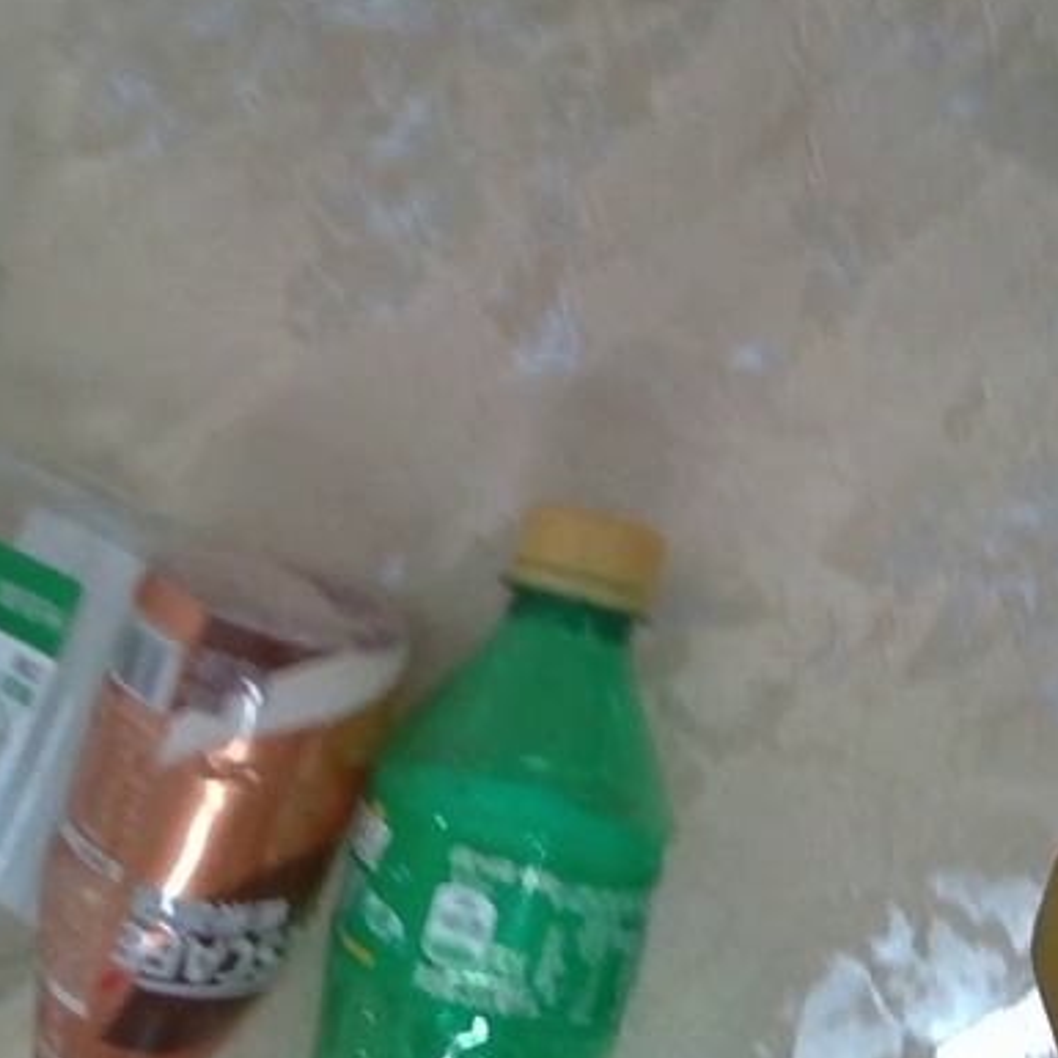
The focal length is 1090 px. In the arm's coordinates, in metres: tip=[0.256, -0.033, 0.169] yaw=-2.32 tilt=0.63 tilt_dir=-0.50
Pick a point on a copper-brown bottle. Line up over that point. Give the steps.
Copper-brown bottle: at (182, 839)
Going straight down, the gripper lands at: (605, 767)
Error right in the picture ≈ -0.078 m
Error up in the picture ≈ -0.013 m
Picture right, in the arm's axes = (cos(yaw), sin(yaw)) = (cos(-2.32), sin(-2.32)) = (-0.681, -0.732)
Picture up, in the arm's axes = (-sin(yaw), cos(yaw)) = (0.732, -0.681)
Move = error right * picture right + error up * picture up = -0.078 * (-0.681, -0.732) + (-0.013) * (0.732, -0.681) = (0.044, 0.066) m
Goal = tip + move = (0.256, -0.033) + (0.044, 0.066) = (0.300, 0.033) m
Distance to move = sqrt(0.044^2 + 0.066^2) = 0.079 m
Lined up to begin with (within 0.02 m)? 0.079 >= 0.02, so no
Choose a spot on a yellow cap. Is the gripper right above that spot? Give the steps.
Yellow cap: at (589, 559)
Going straight down, the gripper lands at: (605, 767)
Error right in the picture ≈ -0.004 m
Error up in the picture ≈ 0.039 m
Picture right, in the arm's axes = (cos(yaw), sin(yaw)) = (cos(-2.32), sin(-2.32)) = (-0.681, -0.732)
Picture up, in the arm's axes = (-sin(yaw), cos(yaw)) = (0.732, -0.681)
Move = error right * picture right + error up * picture up = -0.004 * (-0.681, -0.732) + 0.039 * (0.732, -0.681) = (0.031, -0.024) m
Goal = tip + move = (0.256, -0.033) + (0.031, -0.024) = (0.287, -0.057) m
Distance to move = sqrt(0.031^2 + (-0.024)^2) = 0.039 m
Lined up (within 0.02 m)? 0.039 >= 0.02, so no
